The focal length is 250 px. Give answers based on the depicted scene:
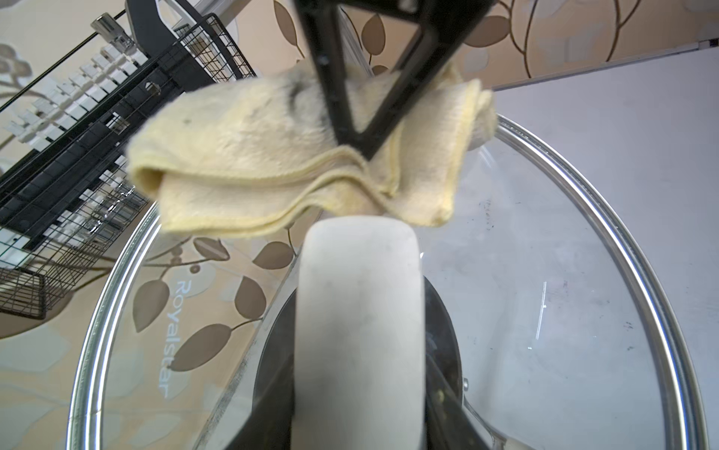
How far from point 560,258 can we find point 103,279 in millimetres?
677

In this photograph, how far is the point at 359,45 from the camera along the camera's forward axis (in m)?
0.70

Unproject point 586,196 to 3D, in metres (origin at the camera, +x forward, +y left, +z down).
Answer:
(0.151, -0.137, -0.015)

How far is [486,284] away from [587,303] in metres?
0.11

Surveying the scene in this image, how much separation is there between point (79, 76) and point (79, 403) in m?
0.30

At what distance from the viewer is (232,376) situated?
1.777ft

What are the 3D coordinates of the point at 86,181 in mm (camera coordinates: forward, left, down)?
(267, 291, -42)

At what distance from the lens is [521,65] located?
0.56 m

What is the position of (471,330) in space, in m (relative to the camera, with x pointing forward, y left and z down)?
(0.344, -0.154, 0.137)

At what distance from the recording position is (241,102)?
112 mm

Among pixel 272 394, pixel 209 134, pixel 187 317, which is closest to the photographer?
pixel 272 394

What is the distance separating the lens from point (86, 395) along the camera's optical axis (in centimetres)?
13.6

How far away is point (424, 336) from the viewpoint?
7.3cm

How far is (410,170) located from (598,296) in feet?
1.05

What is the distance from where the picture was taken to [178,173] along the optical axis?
112mm

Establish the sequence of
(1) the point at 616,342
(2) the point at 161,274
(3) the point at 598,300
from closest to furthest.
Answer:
(1) the point at 616,342, (3) the point at 598,300, (2) the point at 161,274

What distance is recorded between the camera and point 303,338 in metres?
0.07

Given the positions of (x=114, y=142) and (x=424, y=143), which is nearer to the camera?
(x=424, y=143)

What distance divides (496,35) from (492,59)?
0.05 m

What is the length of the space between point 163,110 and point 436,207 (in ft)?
0.45

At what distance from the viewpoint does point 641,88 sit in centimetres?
38.3

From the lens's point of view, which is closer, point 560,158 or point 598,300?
point 560,158

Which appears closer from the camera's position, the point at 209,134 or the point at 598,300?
the point at 209,134
